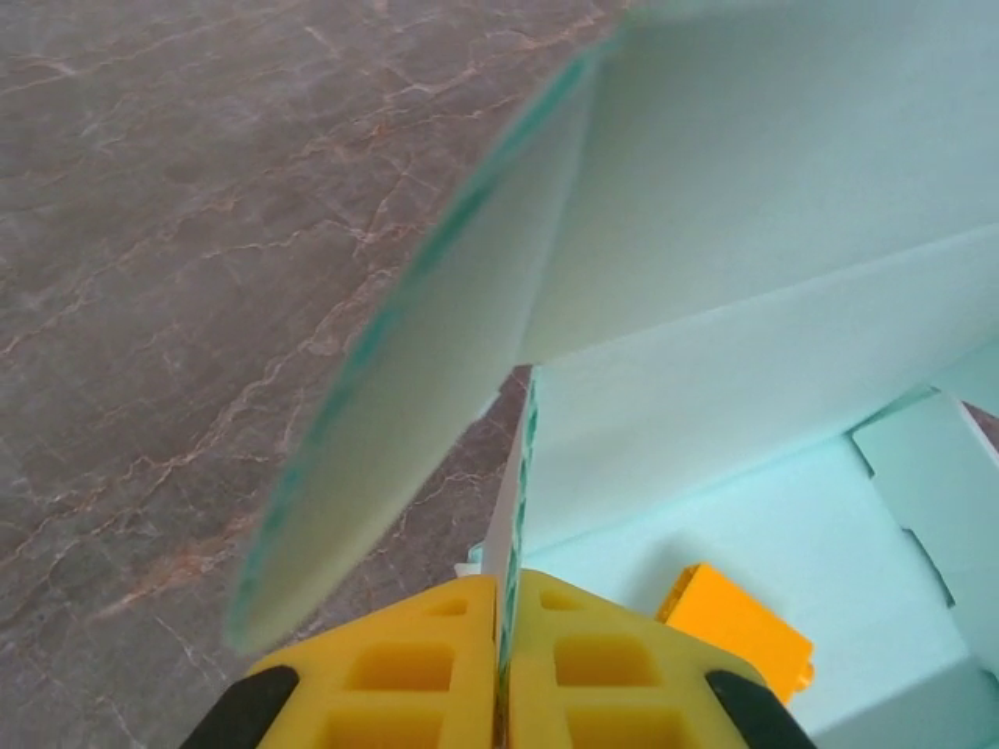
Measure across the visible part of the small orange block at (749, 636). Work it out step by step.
Physical size ≈ 4.6 cm
Edges: (674, 587), (813, 677)
Size in the image = √((813 − 674)² + (677 − 587)²) = 166 px
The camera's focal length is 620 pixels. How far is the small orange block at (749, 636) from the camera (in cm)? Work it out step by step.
Depth = focal length × physical size ÷ size in the image = 620 × 4.6 ÷ 166 = 17.2 cm
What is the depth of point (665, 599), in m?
0.19
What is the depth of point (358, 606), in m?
0.18
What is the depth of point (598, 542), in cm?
19.4
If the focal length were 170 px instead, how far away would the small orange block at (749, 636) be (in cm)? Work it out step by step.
Depth = focal length × physical size ÷ size in the image = 170 × 4.6 ÷ 166 = 4.7 cm
